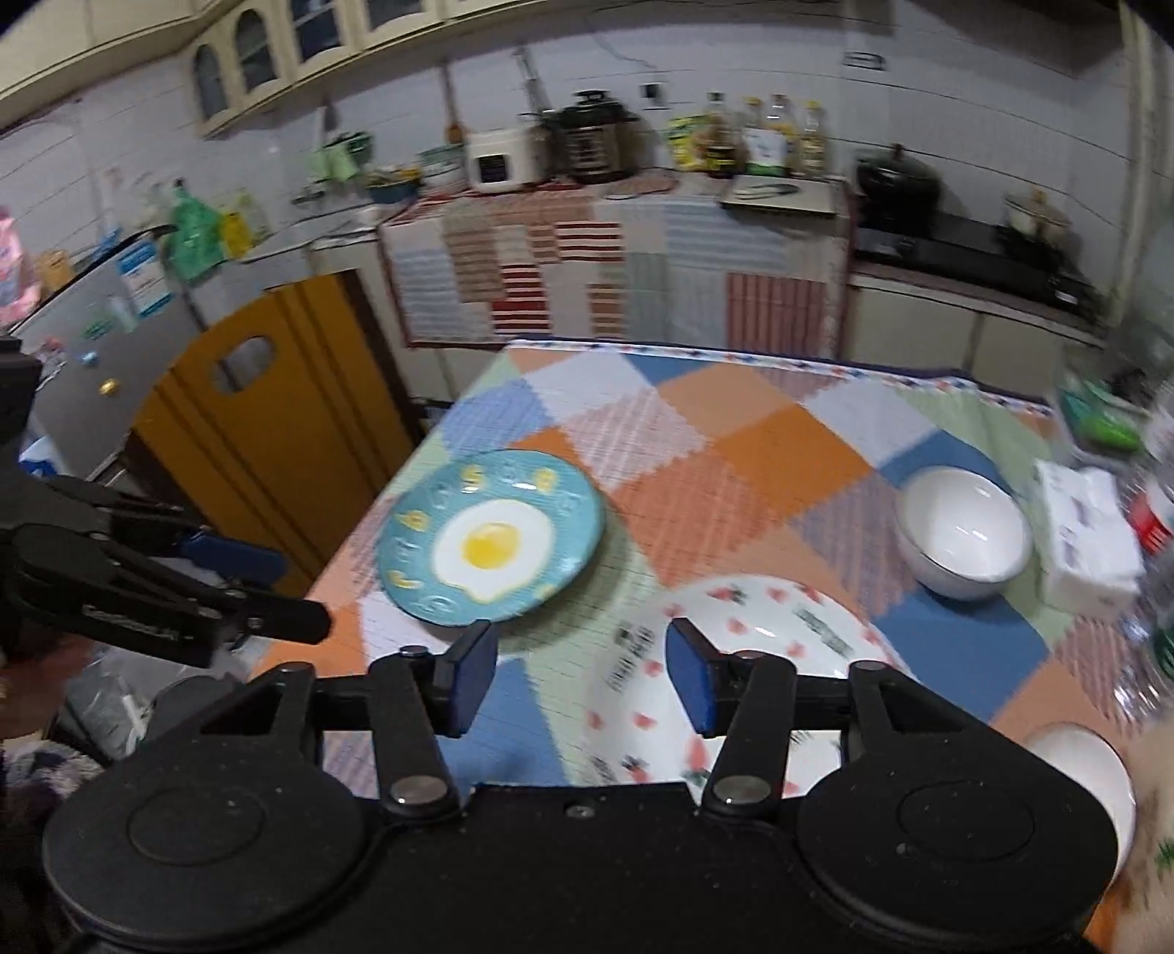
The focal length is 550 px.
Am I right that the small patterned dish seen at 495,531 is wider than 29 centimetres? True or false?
False
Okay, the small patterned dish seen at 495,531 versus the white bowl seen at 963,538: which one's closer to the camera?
The white bowl
